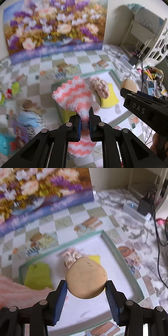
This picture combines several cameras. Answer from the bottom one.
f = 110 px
(1) how far away is the tan sponge at x=86, y=278 from the tray at x=110, y=244
Solution: 21.9 centimeters
(2) Quick check: width of the tan sponge at x=86, y=278?
Solution: 4.7 centimeters
(3) Find the depth of the tan sponge at x=86, y=278.
Solution: 11.5 centimeters
